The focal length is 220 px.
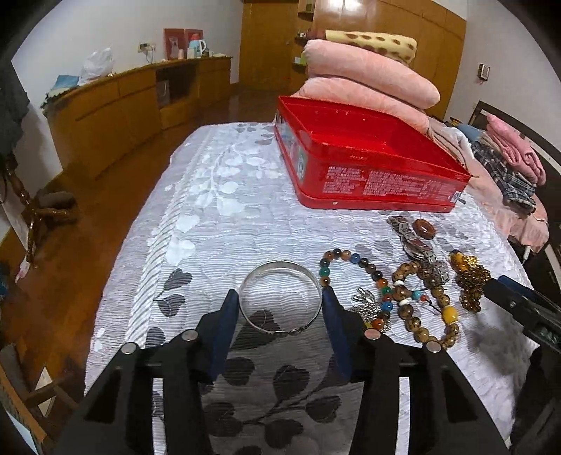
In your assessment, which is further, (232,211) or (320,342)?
(232,211)

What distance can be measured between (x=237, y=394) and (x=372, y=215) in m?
0.206

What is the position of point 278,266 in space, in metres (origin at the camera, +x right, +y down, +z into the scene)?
(-0.001, 0.020, 0.156)

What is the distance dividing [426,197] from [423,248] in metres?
0.084

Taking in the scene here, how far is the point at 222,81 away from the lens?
1.998m

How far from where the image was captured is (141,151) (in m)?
1.244

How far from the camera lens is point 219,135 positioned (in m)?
0.319

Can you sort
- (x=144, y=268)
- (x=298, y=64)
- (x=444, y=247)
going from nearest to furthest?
(x=144, y=268) → (x=444, y=247) → (x=298, y=64)

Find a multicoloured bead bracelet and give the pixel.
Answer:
(354, 277)

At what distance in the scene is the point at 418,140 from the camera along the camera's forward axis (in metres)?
0.300

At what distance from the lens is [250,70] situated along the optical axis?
2.927 meters

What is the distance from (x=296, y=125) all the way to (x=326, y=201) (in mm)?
88

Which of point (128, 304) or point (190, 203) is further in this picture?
point (190, 203)

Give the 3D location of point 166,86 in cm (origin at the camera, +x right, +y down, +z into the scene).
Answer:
(-95.6, -127.3, 128.0)

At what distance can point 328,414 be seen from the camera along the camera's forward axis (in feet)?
0.296

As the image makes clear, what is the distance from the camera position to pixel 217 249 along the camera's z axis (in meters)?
0.163

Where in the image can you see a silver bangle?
[281,301]

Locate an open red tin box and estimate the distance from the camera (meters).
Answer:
[365,165], 0.177 meters

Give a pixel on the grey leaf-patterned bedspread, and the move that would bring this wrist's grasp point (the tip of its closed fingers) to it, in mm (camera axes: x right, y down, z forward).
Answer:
(217, 217), offset (-56, -54, 57)

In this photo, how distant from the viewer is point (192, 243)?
0.165 m

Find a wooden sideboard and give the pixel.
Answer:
(116, 109)

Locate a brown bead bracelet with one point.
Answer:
[421,308]

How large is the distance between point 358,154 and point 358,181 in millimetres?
29
